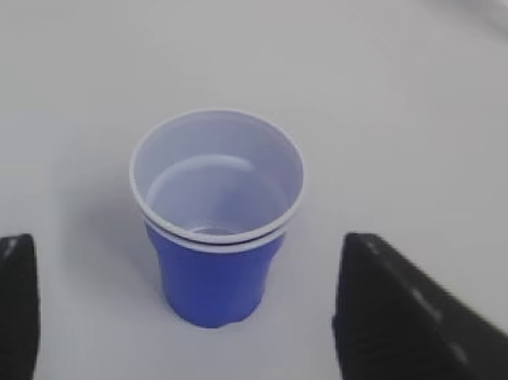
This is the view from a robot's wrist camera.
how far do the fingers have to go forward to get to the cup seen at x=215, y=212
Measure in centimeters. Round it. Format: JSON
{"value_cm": 17}
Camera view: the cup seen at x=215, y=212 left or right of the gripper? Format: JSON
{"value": "right"}
